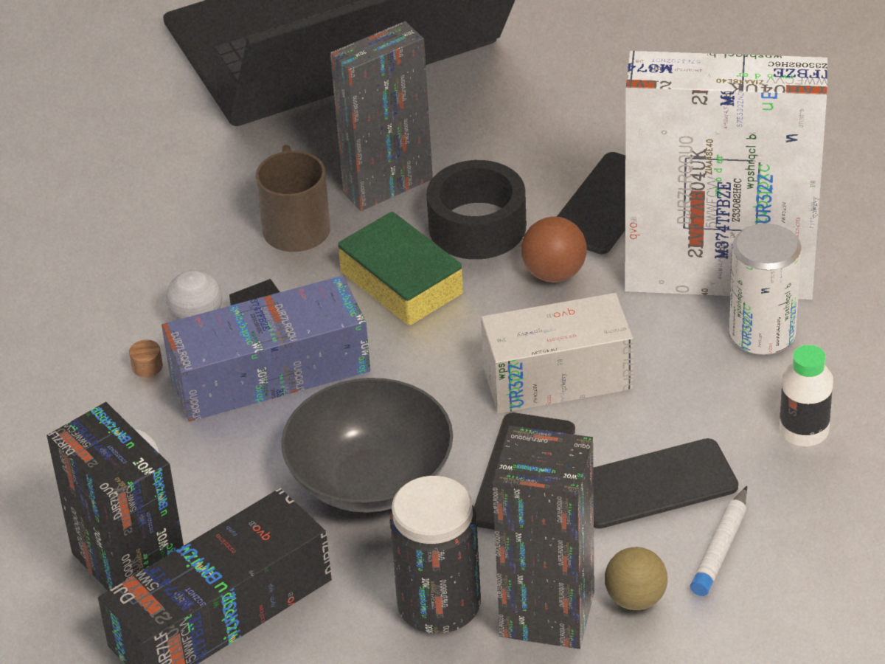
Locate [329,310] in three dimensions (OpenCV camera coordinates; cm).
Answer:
(-11.1, -2.1, 258.1)

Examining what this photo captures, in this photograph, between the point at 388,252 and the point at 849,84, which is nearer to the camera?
the point at 388,252

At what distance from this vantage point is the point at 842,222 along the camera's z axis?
274.4 centimetres

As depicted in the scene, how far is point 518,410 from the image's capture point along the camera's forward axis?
2.57 m

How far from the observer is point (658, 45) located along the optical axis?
2.97m

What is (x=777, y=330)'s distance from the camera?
8.473ft

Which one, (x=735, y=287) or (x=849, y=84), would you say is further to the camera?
(x=849, y=84)

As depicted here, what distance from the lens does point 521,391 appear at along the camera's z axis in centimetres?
255.1

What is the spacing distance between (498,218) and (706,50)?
407mm

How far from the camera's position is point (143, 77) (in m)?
2.97

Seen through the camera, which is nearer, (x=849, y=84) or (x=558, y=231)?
(x=558, y=231)

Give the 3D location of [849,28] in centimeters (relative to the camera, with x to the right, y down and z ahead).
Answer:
(46.0, -34.2, 297.9)

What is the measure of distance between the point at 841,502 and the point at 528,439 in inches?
14.57

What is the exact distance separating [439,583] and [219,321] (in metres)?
0.41

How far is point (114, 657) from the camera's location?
2.37 meters

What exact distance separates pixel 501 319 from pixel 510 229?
0.18 meters

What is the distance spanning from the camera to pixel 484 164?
2762mm

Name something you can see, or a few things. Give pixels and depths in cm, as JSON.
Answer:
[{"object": "ball", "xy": [554, 249], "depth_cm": 265.1}]
